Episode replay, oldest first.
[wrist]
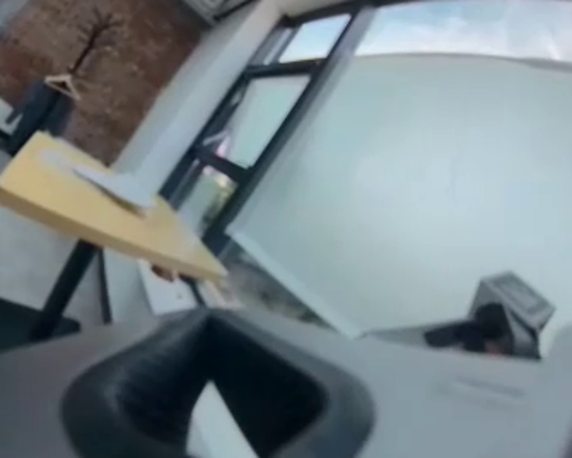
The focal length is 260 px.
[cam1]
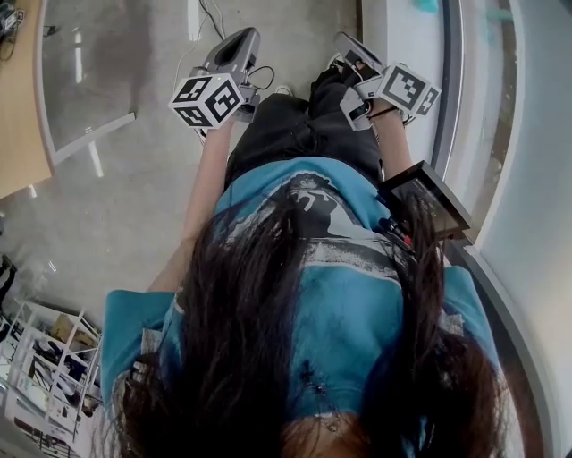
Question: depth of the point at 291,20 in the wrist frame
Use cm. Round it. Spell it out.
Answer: One hundred eighty-eight centimetres.

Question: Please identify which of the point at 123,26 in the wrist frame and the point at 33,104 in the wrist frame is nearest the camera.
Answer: The point at 33,104 in the wrist frame.

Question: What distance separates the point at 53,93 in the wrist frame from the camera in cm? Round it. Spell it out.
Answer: One hundred forty-one centimetres.

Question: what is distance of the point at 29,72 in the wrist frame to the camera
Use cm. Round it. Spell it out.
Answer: One hundred thirty-two centimetres.

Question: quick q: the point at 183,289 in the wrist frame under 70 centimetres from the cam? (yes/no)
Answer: No.

